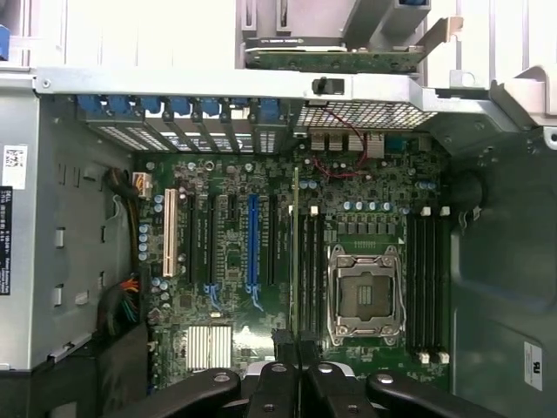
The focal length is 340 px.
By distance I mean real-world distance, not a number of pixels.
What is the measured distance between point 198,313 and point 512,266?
0.287 metres

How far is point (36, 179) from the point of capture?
20.5 cm

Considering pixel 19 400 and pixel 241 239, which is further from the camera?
pixel 241 239

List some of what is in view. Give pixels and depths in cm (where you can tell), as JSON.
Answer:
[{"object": "processor socket", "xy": [361, 292], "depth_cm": 35.4}, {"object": "ram", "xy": [295, 261]}]

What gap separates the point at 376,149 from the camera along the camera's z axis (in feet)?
1.090

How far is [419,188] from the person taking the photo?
0.361m

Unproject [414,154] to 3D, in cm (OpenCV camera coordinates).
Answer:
(14.6, -6.2, 36.4)

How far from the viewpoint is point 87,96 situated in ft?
0.742

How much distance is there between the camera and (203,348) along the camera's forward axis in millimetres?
340

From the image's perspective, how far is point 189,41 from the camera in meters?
0.370

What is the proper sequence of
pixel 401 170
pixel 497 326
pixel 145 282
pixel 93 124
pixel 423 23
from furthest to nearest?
pixel 423 23
pixel 401 170
pixel 145 282
pixel 497 326
pixel 93 124

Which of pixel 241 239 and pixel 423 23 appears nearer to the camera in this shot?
pixel 241 239

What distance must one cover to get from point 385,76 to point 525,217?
16.1cm

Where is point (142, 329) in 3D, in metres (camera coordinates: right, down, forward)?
(-0.124, 0.107, 0.312)

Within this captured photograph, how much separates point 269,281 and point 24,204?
0.214 meters

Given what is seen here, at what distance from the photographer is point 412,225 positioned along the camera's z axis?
359mm

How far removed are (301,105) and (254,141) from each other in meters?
0.058

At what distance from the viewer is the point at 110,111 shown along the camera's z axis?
0.797ft
